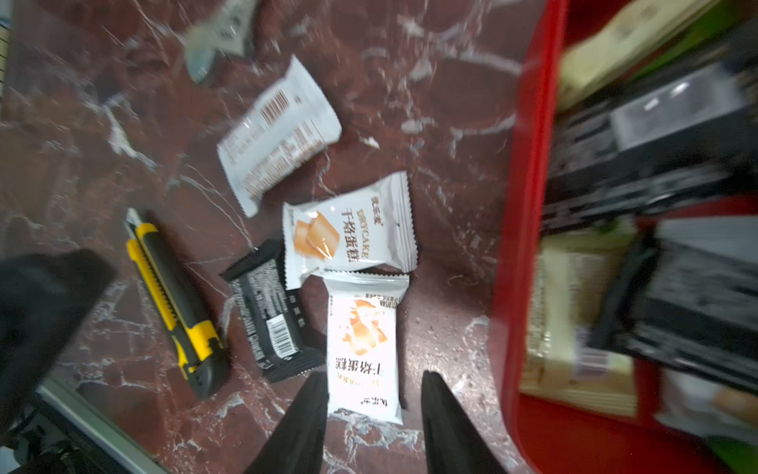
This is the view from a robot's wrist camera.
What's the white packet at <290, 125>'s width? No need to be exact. Looks like 5 cm.
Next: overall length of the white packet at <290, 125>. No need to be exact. Around 9 cm long.
